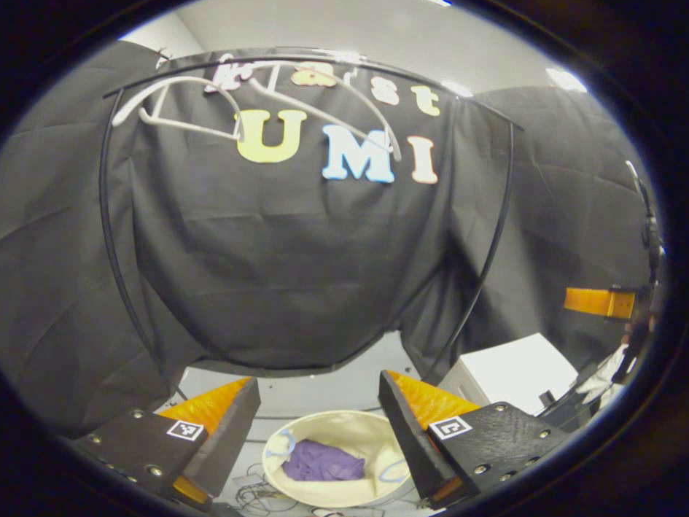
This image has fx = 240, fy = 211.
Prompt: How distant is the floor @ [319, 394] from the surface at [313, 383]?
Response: I get 78 millimetres.

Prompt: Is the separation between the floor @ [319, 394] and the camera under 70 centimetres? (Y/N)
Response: N.

